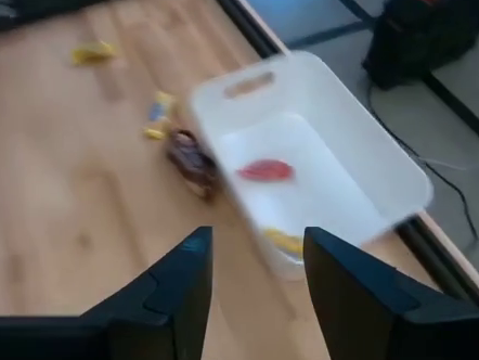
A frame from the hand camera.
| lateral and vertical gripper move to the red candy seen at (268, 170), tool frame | Right by 2.3 cm, down by 5.3 cm. |
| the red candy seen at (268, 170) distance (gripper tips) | 25.4 cm. |
